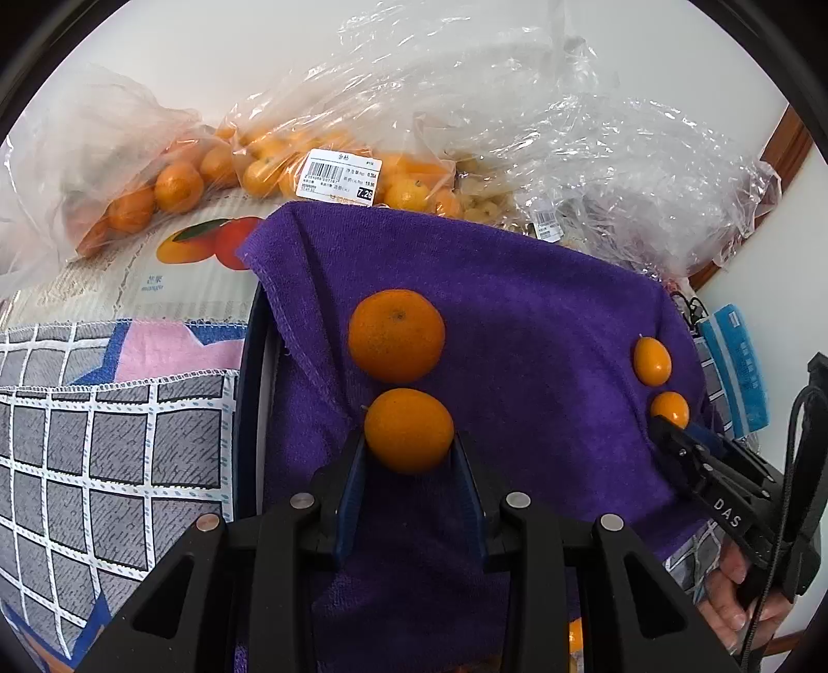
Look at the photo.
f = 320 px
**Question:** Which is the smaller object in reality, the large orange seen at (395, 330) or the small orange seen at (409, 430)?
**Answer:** small orange

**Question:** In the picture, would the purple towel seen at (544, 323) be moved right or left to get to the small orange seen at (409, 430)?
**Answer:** left

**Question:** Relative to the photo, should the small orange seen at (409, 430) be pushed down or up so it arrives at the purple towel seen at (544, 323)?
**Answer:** up

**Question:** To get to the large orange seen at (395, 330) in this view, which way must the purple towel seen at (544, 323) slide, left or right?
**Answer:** left

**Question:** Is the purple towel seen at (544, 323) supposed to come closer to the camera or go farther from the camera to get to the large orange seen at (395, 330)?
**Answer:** closer

